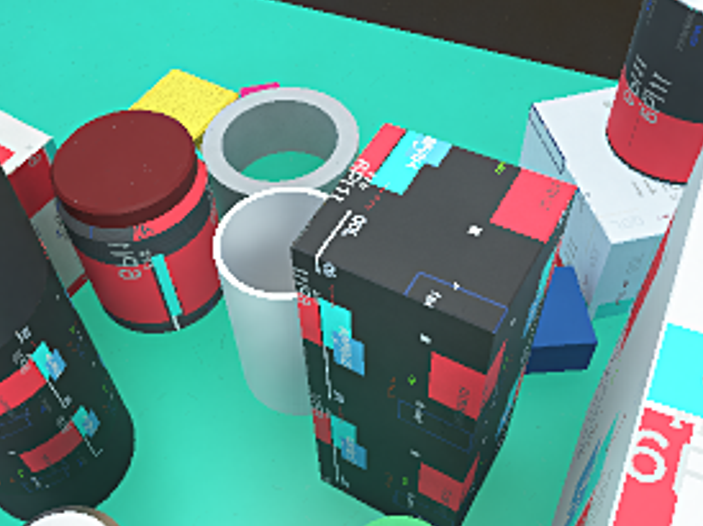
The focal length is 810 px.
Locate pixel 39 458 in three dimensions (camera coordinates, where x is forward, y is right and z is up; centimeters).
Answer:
(36.2, -14.6, -9.1)

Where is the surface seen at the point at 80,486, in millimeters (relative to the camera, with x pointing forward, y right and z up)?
(398, -139, -115)

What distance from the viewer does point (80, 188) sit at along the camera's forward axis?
0.411 metres

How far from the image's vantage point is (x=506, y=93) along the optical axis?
0.615 meters

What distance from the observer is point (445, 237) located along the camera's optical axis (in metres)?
0.275

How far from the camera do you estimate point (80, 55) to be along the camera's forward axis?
2.185ft

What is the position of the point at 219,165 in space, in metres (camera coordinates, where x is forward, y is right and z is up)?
(0.511, -0.085, 0.062)

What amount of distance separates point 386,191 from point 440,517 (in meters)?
0.173

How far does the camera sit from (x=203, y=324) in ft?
1.619

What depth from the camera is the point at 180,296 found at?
0.463 m

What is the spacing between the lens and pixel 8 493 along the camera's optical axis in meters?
0.382

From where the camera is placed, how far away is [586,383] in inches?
18.28

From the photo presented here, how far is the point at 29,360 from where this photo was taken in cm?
31.9
